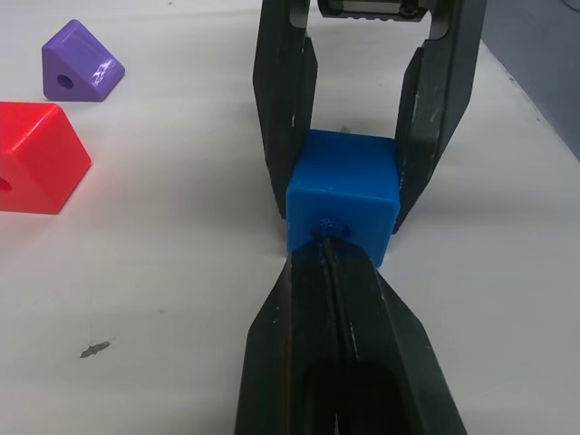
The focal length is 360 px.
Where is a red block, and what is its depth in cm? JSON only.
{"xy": [45, 160], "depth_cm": 12.3}
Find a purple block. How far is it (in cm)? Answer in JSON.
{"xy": [82, 72], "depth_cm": 16.9}
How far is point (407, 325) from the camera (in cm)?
6.6
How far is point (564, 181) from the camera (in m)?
0.13
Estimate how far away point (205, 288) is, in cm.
10.7
